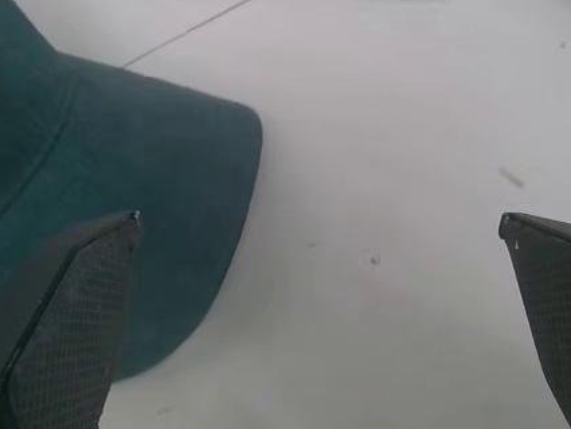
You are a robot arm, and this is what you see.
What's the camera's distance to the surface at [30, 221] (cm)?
The surface at [30, 221] sits about 18.0 centimeters away.
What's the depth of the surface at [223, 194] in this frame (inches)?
That's 8.3 inches.
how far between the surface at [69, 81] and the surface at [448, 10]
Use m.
Straight line: 0.222 meters.
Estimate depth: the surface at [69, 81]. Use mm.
213 millimeters from the camera.
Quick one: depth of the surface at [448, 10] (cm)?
That's 31.2 centimeters.
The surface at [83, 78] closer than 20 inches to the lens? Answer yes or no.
Yes
